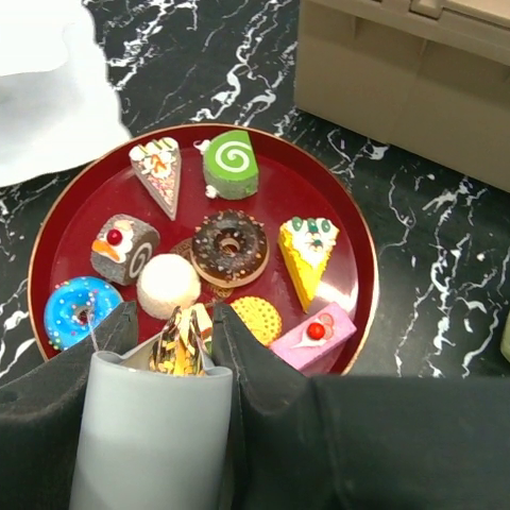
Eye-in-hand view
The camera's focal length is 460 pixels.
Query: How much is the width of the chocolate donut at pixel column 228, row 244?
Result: 0.066m
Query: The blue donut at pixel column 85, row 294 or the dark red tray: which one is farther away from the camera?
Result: the dark red tray
